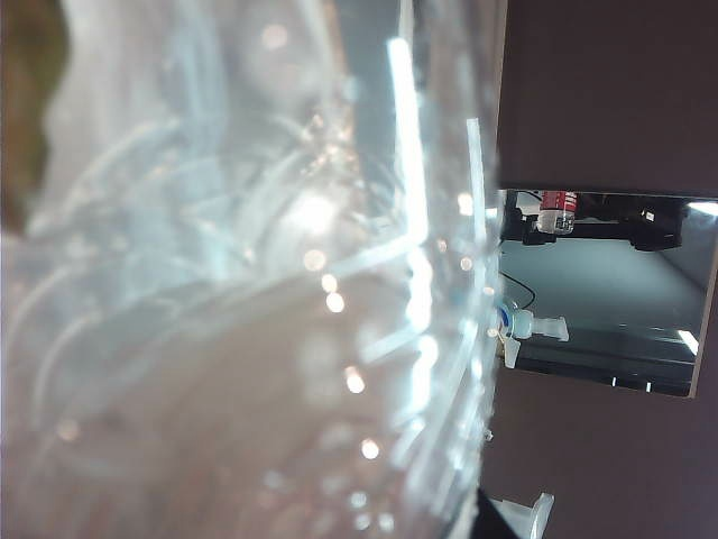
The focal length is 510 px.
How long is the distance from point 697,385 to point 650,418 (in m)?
0.057

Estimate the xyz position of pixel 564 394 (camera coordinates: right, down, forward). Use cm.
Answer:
(22.0, 14.0, 56.5)

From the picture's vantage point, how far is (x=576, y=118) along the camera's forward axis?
0.509 meters

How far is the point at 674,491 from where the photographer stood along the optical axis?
0.533m

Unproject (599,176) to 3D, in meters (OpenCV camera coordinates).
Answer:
(0.233, -0.090, 0.509)

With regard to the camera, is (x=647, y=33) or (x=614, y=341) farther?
(x=614, y=341)

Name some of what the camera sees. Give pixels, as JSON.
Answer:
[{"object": "clear bottle wall", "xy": [259, 282]}]

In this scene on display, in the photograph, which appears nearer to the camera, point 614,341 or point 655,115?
point 655,115

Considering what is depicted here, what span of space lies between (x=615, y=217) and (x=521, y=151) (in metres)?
0.115

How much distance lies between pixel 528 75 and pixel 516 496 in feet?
1.572

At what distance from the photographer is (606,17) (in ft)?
1.582

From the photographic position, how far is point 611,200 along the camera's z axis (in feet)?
1.669

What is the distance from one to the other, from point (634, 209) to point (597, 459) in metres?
0.274

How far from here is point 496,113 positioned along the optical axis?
513mm

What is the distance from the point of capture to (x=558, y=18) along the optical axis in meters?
0.500

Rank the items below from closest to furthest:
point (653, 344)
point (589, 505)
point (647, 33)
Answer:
point (647, 33), point (653, 344), point (589, 505)

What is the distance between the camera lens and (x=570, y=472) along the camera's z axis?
1.901 feet

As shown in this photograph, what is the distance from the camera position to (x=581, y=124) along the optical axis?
508mm
